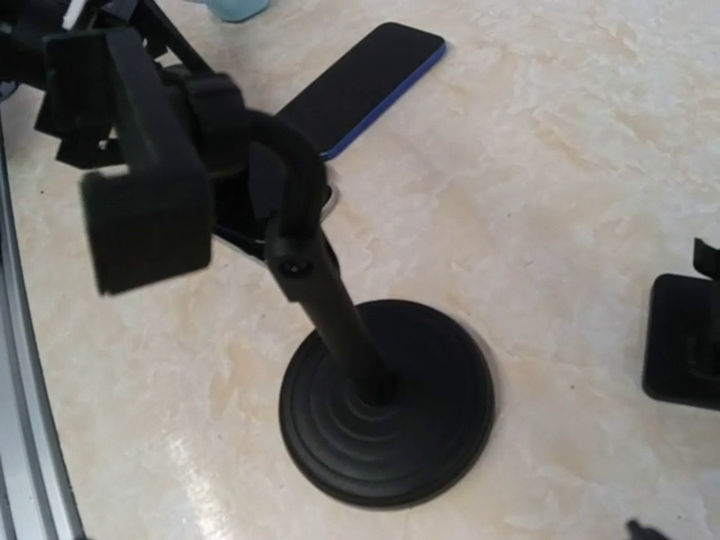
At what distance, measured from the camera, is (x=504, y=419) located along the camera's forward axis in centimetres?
27.6

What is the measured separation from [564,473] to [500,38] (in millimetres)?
335

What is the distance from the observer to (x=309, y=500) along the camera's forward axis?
0.28m

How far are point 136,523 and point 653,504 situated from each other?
0.27 metres

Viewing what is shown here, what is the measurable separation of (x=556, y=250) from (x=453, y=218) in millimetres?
66

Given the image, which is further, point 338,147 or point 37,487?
point 338,147

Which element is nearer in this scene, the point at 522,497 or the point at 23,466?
the point at 522,497

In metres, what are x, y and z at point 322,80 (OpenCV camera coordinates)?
(-0.026, -0.151, 0.443)

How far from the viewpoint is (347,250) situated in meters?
0.36

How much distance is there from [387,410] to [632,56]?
32.0cm

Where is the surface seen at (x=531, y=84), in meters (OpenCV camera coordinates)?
(0.129, -0.135, 0.397)

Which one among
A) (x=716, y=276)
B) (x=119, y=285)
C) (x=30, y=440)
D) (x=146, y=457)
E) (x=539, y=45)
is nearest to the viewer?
(x=119, y=285)

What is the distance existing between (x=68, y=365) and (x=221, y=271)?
124 mm

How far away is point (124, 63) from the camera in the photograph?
12.3 cm

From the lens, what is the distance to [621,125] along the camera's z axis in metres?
0.36

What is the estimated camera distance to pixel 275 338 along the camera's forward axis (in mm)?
335

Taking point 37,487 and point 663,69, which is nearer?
point 37,487

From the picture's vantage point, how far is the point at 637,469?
246mm

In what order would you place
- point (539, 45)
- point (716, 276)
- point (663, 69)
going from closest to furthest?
point (716, 276) → point (663, 69) → point (539, 45)

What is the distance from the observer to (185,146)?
0.11 m

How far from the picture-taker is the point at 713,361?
0.791 ft

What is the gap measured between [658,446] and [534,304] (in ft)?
0.32

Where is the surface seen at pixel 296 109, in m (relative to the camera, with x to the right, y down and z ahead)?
(-0.045, -0.123, 0.431)
